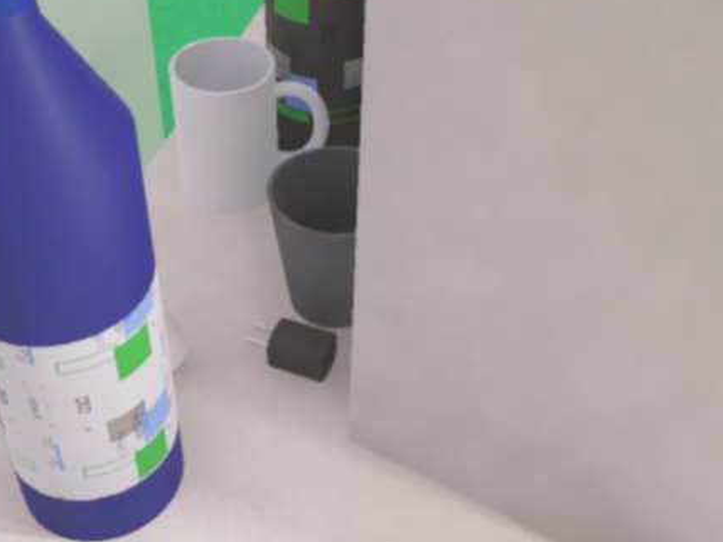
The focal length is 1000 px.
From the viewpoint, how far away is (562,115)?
1.222 ft

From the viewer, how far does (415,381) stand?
1.701ft

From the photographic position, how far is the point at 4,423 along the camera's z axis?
47.9 cm

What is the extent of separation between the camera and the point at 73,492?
500 mm

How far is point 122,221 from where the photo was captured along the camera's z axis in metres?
0.406

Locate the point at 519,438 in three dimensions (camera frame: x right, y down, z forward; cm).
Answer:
(7.9, 8.3, 50.5)

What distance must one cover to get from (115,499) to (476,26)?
302mm

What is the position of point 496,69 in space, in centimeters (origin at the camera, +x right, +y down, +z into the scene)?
(5.1, -7.6, 37.4)

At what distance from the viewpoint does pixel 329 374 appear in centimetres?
61.9

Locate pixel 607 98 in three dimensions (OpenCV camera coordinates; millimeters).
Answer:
(89, -62, 358)

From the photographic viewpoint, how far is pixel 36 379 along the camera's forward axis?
439mm

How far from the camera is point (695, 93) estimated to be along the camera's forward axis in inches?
13.40

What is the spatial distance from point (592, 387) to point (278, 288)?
10.58 inches

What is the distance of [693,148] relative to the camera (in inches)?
13.94

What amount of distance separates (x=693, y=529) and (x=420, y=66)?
260mm
